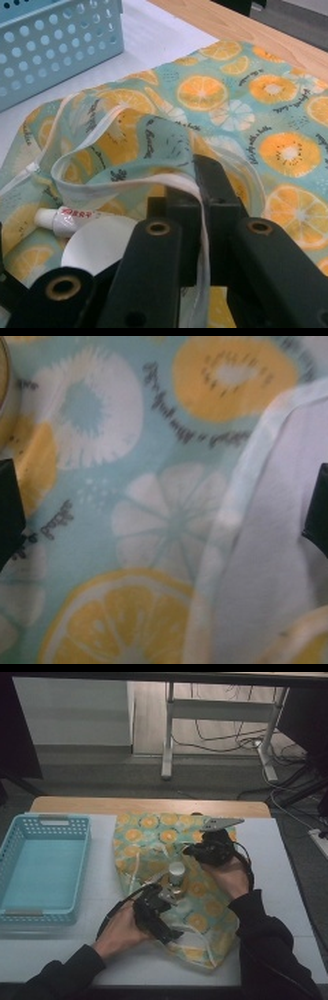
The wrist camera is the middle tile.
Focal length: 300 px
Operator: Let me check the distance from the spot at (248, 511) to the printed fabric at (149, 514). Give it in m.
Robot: The distance is about 0.033 m.
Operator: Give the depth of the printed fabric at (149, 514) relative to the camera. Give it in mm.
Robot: 97 mm from the camera.
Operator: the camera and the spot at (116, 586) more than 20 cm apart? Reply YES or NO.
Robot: NO
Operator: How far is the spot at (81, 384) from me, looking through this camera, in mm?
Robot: 108 mm.
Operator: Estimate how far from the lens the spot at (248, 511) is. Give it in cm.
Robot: The camera is 10.2 cm from the spot at (248, 511).
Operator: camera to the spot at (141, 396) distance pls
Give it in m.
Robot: Depth: 0.110 m.
